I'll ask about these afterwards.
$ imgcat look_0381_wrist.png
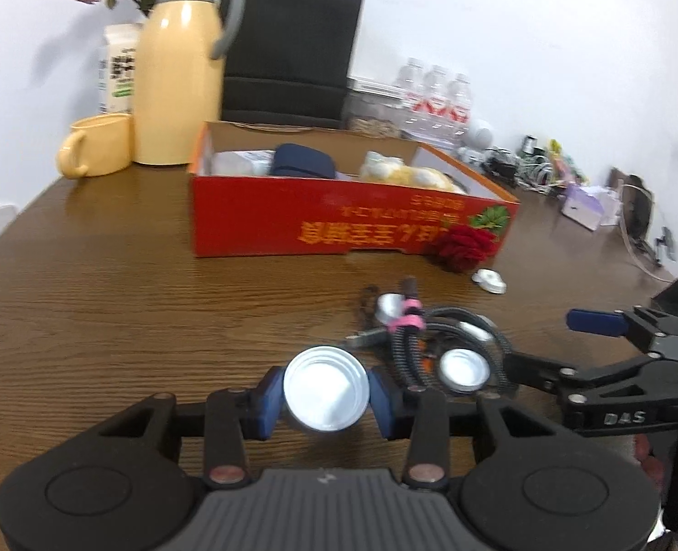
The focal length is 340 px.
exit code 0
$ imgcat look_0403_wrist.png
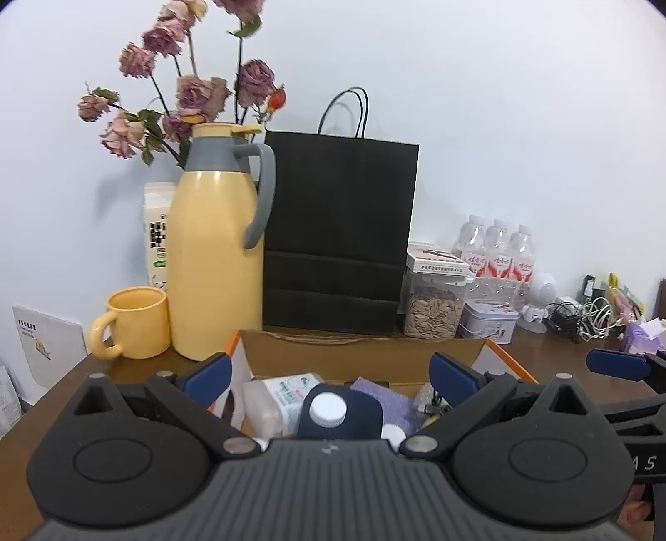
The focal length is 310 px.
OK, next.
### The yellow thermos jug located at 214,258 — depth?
Relative to the camera, the yellow thermos jug located at 214,258 sits at a depth of 357 millimetres.

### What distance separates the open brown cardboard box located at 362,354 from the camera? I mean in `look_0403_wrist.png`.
The range from the camera to the open brown cardboard box located at 362,354 is 367 millimetres.

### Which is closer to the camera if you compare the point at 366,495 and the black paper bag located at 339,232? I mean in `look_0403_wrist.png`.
Of the point at 366,495 and the black paper bag located at 339,232, the camera is closer to the point at 366,495.

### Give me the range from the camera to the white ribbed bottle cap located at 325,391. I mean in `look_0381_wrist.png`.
The distance between the lens and the white ribbed bottle cap located at 325,391 is 134 millimetres.

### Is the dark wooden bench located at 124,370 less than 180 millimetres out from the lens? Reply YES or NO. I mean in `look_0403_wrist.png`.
NO

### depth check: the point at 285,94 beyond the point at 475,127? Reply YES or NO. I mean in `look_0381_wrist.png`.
NO

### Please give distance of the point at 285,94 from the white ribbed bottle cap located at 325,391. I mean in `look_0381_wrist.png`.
The estimated distance from the white ribbed bottle cap located at 325,391 to the point at 285,94 is 562 millimetres.

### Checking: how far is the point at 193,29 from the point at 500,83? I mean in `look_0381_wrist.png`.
The distance of the point at 193,29 from the point at 500,83 is about 728 millimetres.

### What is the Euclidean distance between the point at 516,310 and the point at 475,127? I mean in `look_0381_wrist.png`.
As the crow flies, the point at 516,310 to the point at 475,127 is 596 millimetres.

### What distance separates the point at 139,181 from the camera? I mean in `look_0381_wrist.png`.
The distance between the lens and the point at 139,181 is 378 millimetres.

